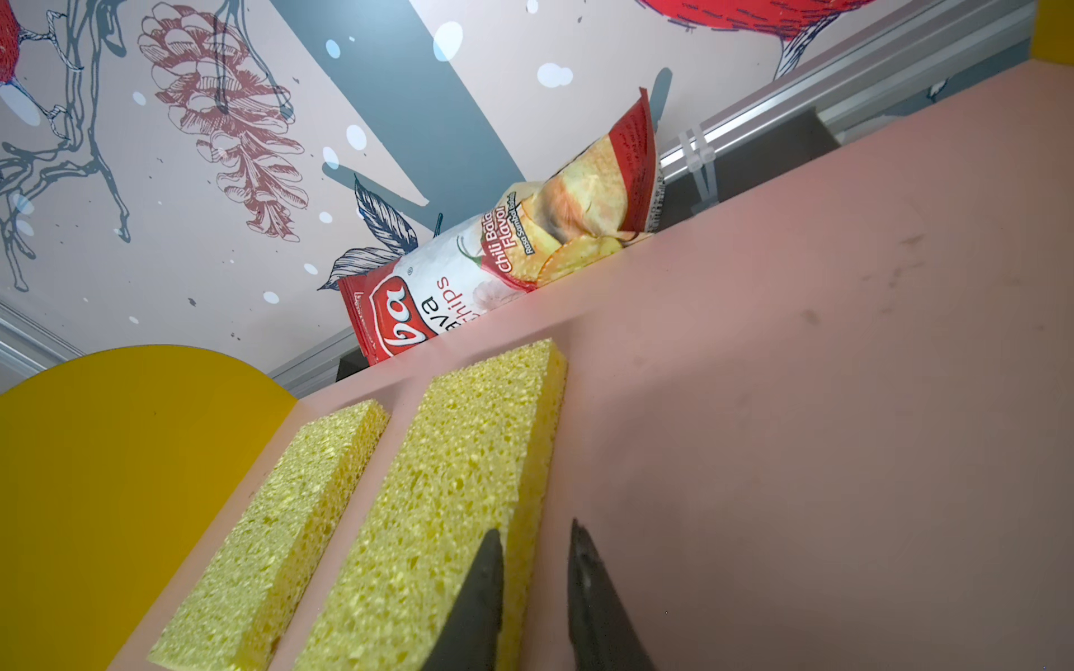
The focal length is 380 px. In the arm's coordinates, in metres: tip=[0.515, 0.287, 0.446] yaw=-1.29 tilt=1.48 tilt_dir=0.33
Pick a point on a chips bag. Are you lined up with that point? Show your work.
Chips bag: pixel (495, 262)
Spot straight below the gripper: (574, 589)
Offset right in the image ≈ -0.016 m
Offset up in the image ≈ 0.158 m
Image right, in the arm's axes = (cos(yaw), sin(yaw)) = (cos(-1.29), sin(-1.29)) = (0.277, -0.961)
Image up, in the arm's axes = (-sin(yaw), cos(yaw)) = (0.961, 0.277)
Move = offset right × image right + offset up × image up = -0.016 × (0.277, -0.961) + 0.158 × (0.961, 0.277) = (0.147, 0.059) m
Target = tip + move = (0.515, 0.287) + (0.147, 0.059) = (0.662, 0.346) m
Distance to move = √(0.147² + 0.059²) = 0.158 m
Lined up (within 0.02 m)? 0.158 ≥ 0.02, so no
